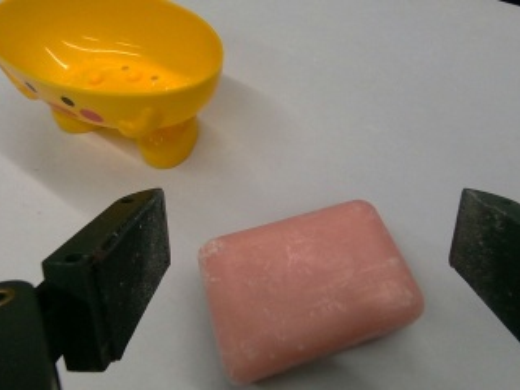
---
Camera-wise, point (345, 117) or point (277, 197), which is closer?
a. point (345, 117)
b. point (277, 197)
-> b.
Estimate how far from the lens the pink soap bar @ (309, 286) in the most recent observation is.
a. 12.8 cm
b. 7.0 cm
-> a.
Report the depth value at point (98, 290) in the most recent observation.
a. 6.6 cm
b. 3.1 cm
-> a.
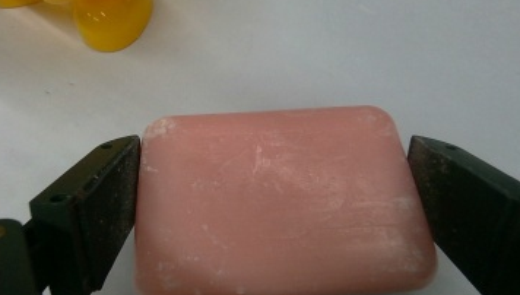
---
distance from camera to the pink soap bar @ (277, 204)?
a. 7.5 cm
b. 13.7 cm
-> a.
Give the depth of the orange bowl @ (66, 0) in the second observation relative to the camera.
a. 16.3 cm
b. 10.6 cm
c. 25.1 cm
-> b.
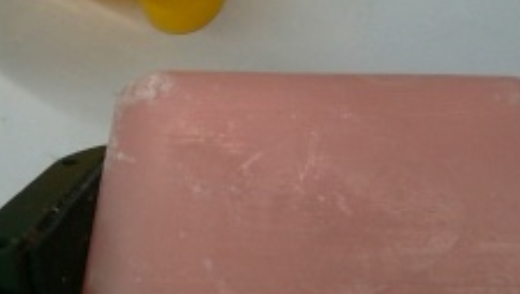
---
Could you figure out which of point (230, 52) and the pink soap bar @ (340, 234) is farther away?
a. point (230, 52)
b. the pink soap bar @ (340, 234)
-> a.
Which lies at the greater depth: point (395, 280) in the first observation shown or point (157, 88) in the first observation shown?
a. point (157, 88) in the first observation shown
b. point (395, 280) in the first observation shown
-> a.
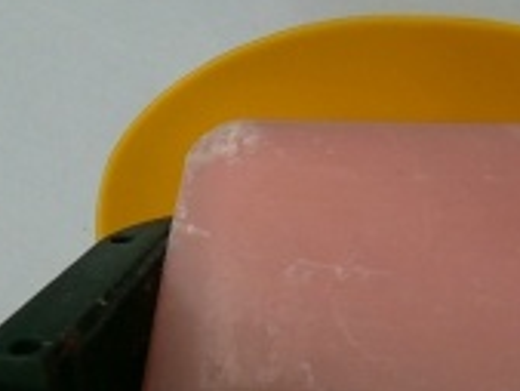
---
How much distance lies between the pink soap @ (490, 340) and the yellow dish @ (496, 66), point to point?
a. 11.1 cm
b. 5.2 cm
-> b.
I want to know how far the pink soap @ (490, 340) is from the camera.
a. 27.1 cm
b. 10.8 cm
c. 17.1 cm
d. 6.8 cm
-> d.
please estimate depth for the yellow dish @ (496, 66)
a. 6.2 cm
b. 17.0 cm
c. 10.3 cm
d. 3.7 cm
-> c.
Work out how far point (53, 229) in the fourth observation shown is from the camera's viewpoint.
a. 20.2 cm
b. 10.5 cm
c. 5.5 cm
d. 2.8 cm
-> a.
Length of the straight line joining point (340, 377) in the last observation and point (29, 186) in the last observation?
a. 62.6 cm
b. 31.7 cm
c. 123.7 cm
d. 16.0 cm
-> d.
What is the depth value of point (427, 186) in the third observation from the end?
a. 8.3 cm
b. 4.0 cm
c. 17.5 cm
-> a.
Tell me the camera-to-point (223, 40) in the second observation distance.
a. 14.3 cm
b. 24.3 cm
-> a.
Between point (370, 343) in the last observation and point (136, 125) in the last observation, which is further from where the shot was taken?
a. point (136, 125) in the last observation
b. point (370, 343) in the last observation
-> a.
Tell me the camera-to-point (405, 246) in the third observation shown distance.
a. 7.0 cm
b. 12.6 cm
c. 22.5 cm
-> a.
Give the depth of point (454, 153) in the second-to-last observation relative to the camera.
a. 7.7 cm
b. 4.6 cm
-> a.
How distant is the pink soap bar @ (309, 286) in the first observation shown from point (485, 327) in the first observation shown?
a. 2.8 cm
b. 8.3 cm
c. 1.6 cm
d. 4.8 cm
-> b.
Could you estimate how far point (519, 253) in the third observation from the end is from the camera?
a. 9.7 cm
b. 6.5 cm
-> b.
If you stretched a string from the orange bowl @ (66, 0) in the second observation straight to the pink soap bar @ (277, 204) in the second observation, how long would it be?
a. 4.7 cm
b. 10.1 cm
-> b.
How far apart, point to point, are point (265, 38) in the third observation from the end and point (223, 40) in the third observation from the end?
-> 1.9 cm
